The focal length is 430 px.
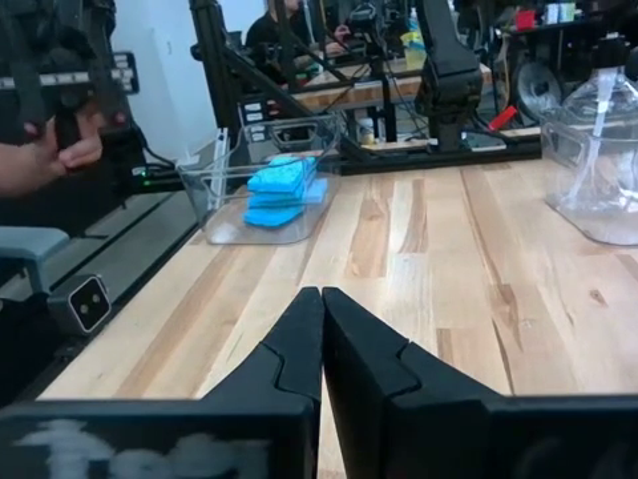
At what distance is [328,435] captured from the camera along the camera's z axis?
271mm

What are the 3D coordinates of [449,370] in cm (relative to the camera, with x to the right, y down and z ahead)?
(2.0, 2.0, 6.8)

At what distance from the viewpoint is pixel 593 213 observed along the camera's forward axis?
0.457 metres

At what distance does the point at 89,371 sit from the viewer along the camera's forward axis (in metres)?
0.355

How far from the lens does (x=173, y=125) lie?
11.434 ft

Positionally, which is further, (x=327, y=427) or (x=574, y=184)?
(x=574, y=184)

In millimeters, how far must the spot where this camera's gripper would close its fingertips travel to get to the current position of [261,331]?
277

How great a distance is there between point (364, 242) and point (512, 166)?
29.3 cm

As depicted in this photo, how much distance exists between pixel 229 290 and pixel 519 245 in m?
0.297

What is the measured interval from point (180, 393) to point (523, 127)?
2.282ft

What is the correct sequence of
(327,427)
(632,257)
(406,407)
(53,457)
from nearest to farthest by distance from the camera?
(53,457), (406,407), (327,427), (632,257)

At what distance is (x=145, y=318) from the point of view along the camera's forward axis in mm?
418

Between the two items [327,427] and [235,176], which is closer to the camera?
[327,427]

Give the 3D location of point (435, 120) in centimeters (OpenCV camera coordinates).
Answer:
(17.9, -18.5, 68.6)

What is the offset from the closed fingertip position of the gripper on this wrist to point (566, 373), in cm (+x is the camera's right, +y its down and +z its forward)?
(15.9, 6.9, 18.3)

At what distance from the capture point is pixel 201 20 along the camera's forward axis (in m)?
0.663

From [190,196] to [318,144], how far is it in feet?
0.866

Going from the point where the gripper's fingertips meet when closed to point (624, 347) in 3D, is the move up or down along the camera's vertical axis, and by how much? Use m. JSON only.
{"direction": "down", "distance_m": 0.055}

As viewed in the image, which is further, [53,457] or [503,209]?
[503,209]

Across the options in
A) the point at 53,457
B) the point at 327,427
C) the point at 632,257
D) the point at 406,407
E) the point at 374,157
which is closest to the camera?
the point at 53,457

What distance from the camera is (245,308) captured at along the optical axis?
0.410m

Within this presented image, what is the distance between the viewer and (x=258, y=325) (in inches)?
15.08

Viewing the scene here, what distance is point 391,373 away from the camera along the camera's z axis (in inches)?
2.61

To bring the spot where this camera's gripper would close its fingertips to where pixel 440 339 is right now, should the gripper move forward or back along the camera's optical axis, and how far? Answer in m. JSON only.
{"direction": "forward", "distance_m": 0.226}

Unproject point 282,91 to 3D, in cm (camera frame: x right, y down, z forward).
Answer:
(-6.3, -25.0, 72.9)

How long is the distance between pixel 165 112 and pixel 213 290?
11.057 ft

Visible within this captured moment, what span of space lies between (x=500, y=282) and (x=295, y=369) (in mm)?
366
